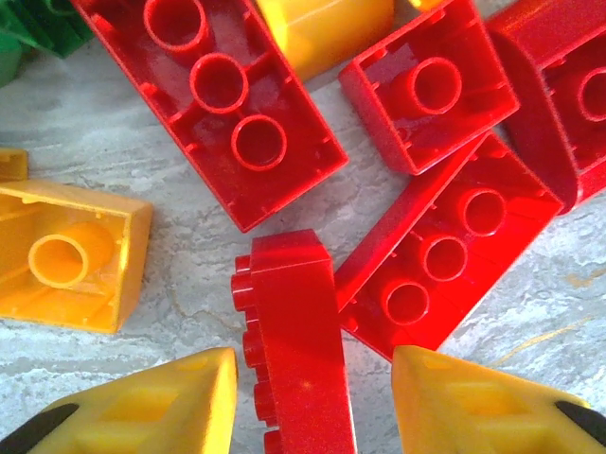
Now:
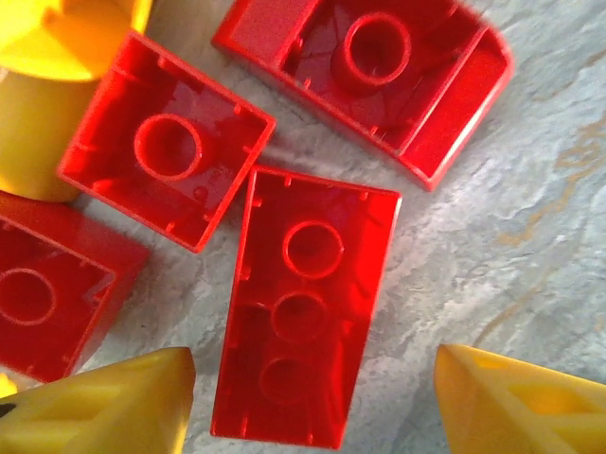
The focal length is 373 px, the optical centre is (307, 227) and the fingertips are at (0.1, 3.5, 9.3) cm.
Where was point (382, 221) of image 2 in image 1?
[538, 220]
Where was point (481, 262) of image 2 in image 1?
[548, 289]
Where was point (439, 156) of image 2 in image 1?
[592, 191]
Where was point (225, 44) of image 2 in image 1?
[500, 33]
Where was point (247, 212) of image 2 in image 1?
[464, 160]
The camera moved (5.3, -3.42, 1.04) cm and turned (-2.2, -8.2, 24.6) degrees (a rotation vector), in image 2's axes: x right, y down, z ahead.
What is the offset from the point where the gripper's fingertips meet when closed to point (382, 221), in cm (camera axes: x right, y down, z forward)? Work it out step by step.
In image 1: (538, 220)
Lens distortion: small
With the camera's turn undone = (538, 220) rotated by (2.2, 8.2, -24.6) degrees = (589, 86)
Parallax in x = 589 - 382 = 207 px
Pixels from centre = 589 - 307 = 282 px
Depth = (focal length * move right - pixels from centre * move ahead) / parallax = (373 * 5.3 - 282 * 1.04) / 207 = (1976.9 - 293.28) / 207 = 1683.62 / 207 = 8.1 cm
Right of the camera = (x - centre x) * depth / focal length = (382 - 307) * 8.1 / 373 = 1.6 cm
Down from the camera = (y - centre y) * depth / focal length = (221 - 227) * 8.1 / 373 = -0.1 cm
Offset = (right, down, depth) - fingertips = (1.6, -0.1, 8.1) - (0.1, 3.5, 9.3) = (1.5, -3.6, -1.2) cm
Would closing now pinch that exact spot? no
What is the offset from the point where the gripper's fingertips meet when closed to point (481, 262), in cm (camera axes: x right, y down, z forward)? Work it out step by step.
In image 1: (548, 289)
Lens distortion: small
With the camera's turn undone = (548, 289) rotated by (2.2, 8.2, -24.6) degrees = (632, 151)
Parallax in x = 632 - 481 = 151 px
Pixels from centre = 632 - 307 = 325 px
Depth = (focal length * move right - pixels from centre * move ahead) / parallax = (373 * 5.3 - 325 * 1.04) / 151 = (1976.9 - 338) / 151 = 1638.9 / 151 = 10.9 cm
Right of the camera = (x - centre x) * depth / focal length = (481 - 307) * 10.9 / 373 = 5.1 cm
Down from the camera = (y - centre y) * depth / focal length = (262 - 227) * 10.9 / 373 = 1.0 cm
Offset = (right, down, depth) - fingertips = (5.1, 1.0, 10.9) - (0.1, 3.5, 9.3) = (5.0, -2.5, 1.6) cm
Would closing now pinch that exact spot? no
